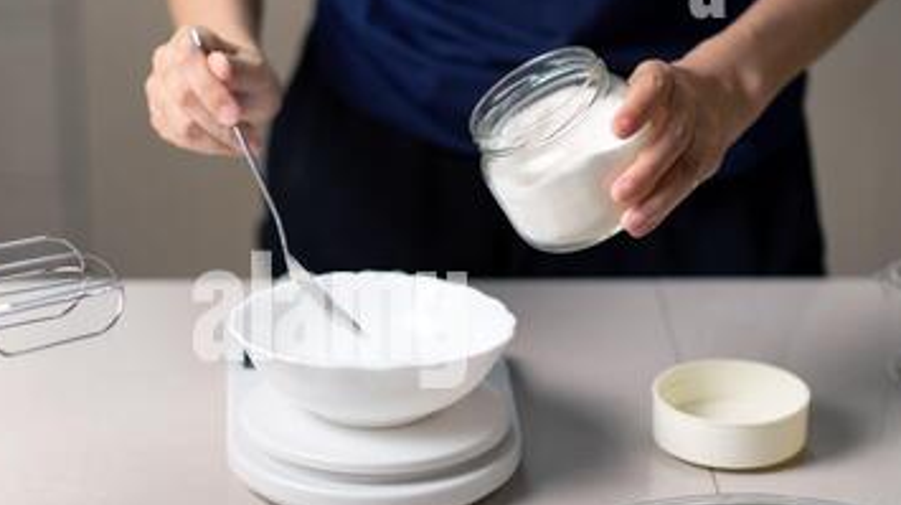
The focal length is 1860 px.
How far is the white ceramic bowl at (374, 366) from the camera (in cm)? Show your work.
Edge pixels: (226, 327), (516, 327)
Actual span: about 16.7 cm
Span in pixels = 516 - 226 = 290 px
Distance = focal length * actual span / span in pixels = 1860 * 16.7 / 290 = 107.1 cm
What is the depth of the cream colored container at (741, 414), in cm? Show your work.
Edge pixels: (652, 414), (810, 414)
Actual span: about 9.4 cm
Span in pixels = 810 - 652 = 158 px
Distance = focal length * actual span / span in pixels = 1860 * 9.4 / 158 = 110.7 cm
